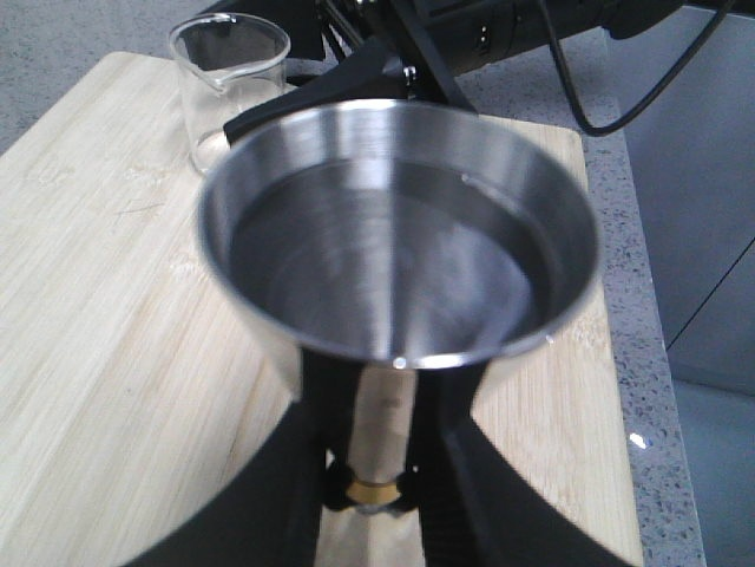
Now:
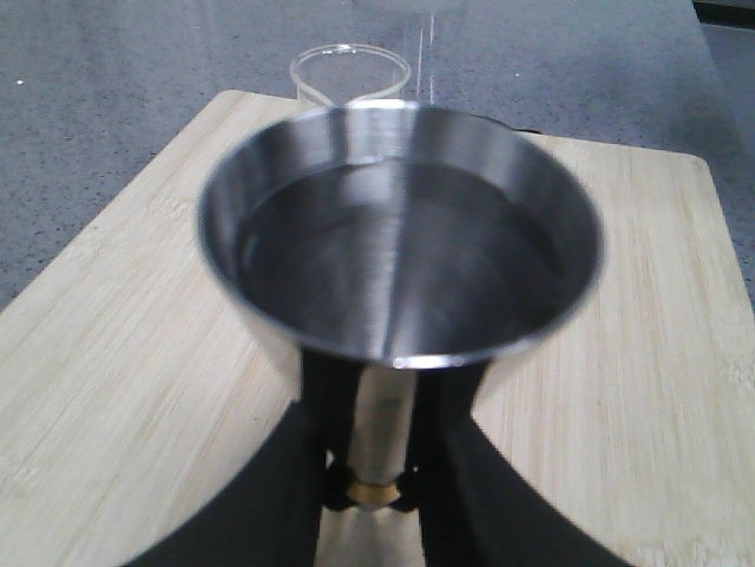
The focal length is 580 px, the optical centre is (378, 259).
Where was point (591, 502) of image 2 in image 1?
hidden
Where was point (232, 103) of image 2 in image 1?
[121, 65]
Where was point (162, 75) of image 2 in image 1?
[48, 31]
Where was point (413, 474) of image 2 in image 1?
on the gripper
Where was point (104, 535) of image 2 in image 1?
out of view
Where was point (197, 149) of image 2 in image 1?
[81, 115]
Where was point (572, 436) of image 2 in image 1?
hidden
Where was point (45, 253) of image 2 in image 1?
out of view
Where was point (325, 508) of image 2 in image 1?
on the gripper
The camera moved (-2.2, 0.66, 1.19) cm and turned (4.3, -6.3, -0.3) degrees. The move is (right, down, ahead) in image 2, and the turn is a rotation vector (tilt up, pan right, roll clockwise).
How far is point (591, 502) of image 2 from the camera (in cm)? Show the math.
Same point in image 1: hidden, so can't triangulate
Depth by eye ≈ 17.0 cm
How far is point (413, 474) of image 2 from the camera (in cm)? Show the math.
Same point in image 1: it moves with the camera, so can't triangulate
Depth by eye ≈ 8.1 cm
